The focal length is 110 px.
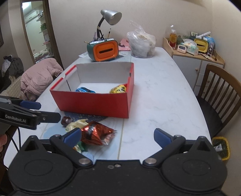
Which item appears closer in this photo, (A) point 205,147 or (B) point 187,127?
(A) point 205,147

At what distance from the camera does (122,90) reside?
369 mm

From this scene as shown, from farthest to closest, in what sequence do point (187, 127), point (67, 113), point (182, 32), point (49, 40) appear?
1. point (49, 40)
2. point (182, 32)
3. point (67, 113)
4. point (187, 127)

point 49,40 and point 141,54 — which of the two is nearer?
point 141,54

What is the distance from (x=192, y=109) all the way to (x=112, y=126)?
30.1cm

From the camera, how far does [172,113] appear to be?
0.359 m

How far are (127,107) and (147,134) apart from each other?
0.099m

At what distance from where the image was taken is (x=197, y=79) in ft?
2.737

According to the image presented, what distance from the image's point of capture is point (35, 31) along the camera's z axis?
7.114 feet

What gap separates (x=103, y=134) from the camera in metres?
0.288

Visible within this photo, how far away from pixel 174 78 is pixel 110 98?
396mm

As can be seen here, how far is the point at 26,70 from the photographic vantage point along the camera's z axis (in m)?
0.887

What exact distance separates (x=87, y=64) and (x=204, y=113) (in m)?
0.905

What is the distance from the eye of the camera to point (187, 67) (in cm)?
78.1

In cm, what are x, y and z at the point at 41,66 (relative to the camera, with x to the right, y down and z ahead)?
(-83.5, -38.6, 95.8)

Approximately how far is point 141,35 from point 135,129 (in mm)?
652

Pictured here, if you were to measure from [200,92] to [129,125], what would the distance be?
2.973 ft

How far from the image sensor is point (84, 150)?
28.4 centimetres

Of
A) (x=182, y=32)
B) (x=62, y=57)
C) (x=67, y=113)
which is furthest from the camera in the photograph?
(x=62, y=57)

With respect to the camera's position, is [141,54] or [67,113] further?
[141,54]

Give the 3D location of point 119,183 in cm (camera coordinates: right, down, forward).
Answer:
(0.0, 3.7, 4.2)

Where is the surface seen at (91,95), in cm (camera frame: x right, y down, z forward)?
(-7.7, -2.0, 31.1)

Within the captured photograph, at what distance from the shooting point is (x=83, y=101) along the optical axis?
33.8cm
